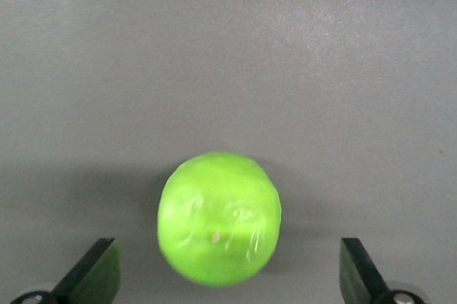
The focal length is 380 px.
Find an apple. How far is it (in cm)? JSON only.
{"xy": [219, 218], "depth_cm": 19.0}
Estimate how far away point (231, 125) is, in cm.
26.3
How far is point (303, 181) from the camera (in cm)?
26.6
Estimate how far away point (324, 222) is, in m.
0.267
